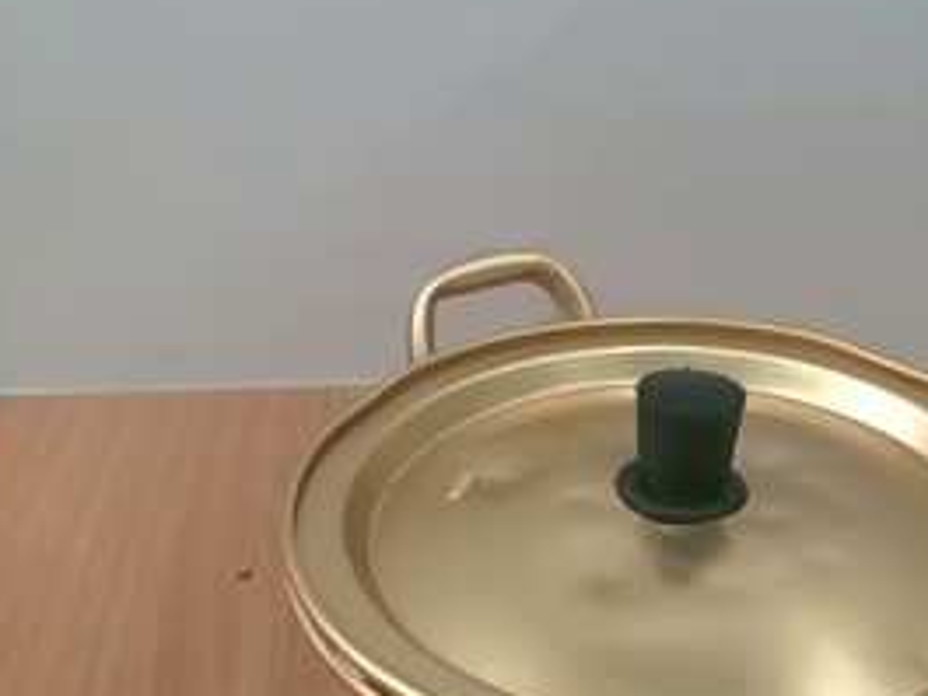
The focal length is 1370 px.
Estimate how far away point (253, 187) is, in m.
0.455
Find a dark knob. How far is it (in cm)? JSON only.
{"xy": [681, 480], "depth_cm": 27.8}
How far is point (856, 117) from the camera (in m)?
0.460
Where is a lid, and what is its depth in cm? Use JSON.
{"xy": [768, 557], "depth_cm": 27.0}
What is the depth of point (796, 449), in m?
0.313
